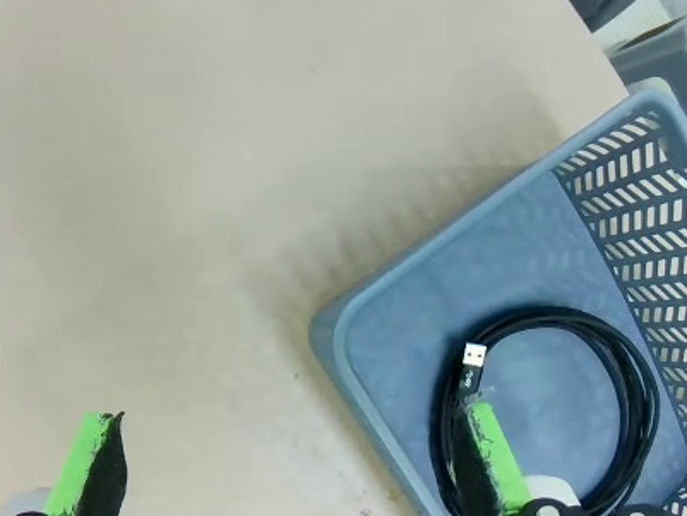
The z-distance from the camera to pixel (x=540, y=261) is 0.401 m.
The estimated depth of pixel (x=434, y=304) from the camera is 0.380 m.
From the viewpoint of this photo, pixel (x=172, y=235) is 0.349 m away.
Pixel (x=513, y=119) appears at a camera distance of 0.406 m.
